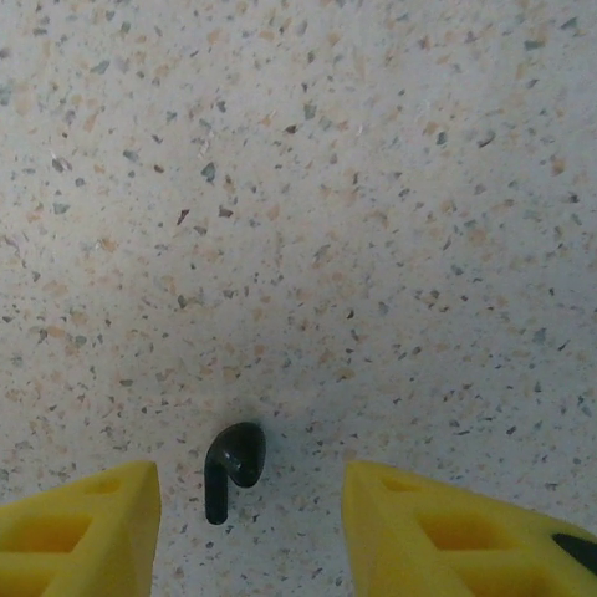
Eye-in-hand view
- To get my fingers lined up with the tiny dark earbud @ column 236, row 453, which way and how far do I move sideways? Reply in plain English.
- I'd say 0.003 meters left.
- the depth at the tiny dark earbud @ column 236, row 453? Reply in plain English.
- Roughly 0.122 meters.
